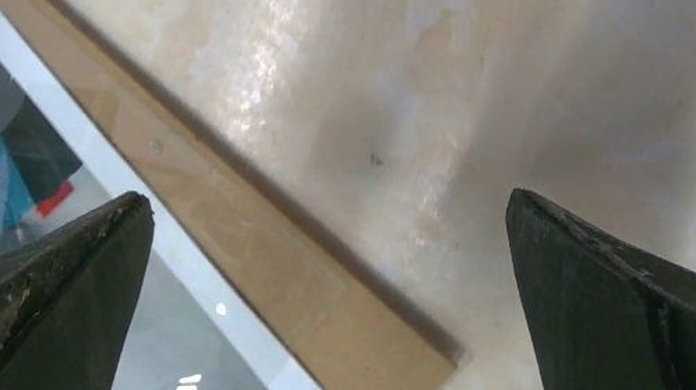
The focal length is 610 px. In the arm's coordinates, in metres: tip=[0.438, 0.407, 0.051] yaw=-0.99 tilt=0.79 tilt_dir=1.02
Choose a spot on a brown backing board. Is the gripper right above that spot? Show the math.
Brown backing board: pixel (375, 365)
Where the gripper would land: (365, 177)
Error right in the image ~ 0.005 m
Error up in the image ~ -0.058 m
Image right, in the arm's axes = (cos(yaw), sin(yaw)) = (cos(-0.99), sin(-0.99)) = (0.549, -0.836)
Image up, in the arm's axes = (-sin(yaw), cos(yaw)) = (0.836, 0.549)
Move = error right * image right + error up * image up = 0.005 * (0.549, -0.836) + (-0.058) * (0.836, 0.549) = (-0.046, -0.036) m
Target = tip + move = (0.438, 0.407) + (-0.046, -0.036) = (0.392, 0.371) m
Distance to move = sqrt((-0.046)**2 + (-0.036)**2) = 0.058 m
Lined up (within 0.02 m)? 0.058 >= 0.02, so no
